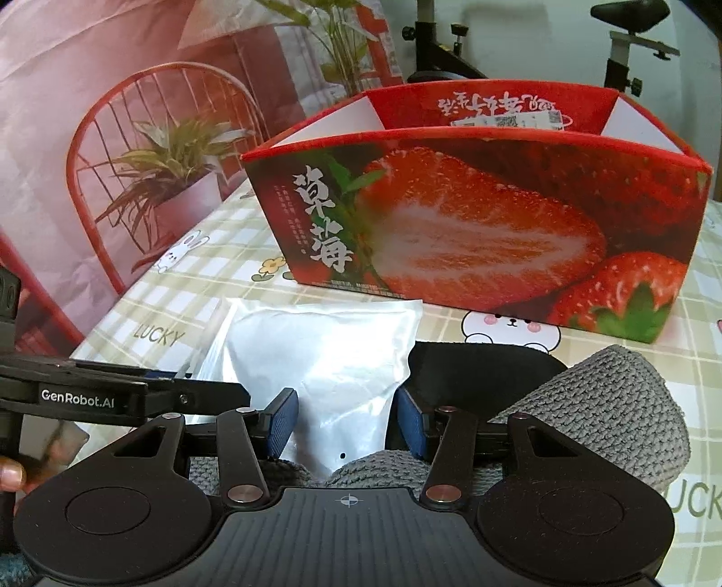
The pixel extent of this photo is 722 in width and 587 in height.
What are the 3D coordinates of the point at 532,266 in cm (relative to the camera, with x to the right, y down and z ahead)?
(10.9, -2.9, 17.5)

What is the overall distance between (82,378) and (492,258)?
0.220 metres

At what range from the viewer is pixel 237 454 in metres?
0.069

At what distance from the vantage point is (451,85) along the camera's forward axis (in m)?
0.293

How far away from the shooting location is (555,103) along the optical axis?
0.807 ft

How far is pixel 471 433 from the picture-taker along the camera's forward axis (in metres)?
0.078

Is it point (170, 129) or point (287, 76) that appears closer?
point (170, 129)

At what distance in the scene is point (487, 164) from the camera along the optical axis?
14.6cm

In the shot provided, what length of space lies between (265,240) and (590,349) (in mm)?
358

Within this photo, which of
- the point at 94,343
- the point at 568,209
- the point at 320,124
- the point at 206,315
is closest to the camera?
the point at 568,209

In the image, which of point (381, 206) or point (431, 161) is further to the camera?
point (381, 206)

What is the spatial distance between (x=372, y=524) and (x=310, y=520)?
0.011 meters

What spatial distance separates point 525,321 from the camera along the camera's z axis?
20.7 centimetres

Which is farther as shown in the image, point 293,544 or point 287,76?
point 287,76

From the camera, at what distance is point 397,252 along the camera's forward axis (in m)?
0.223

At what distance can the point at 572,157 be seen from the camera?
4.67 inches

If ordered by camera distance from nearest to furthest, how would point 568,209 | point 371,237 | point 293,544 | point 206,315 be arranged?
point 293,544
point 568,209
point 371,237
point 206,315

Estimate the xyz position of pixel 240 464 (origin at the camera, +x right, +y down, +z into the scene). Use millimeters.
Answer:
(-23, 32, 65)

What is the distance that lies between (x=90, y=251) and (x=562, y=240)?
0.637 meters

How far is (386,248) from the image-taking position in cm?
22.5

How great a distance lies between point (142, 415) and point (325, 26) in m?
0.878

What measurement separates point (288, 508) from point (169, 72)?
673 millimetres

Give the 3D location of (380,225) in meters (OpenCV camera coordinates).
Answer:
(0.022, -0.058, 0.212)
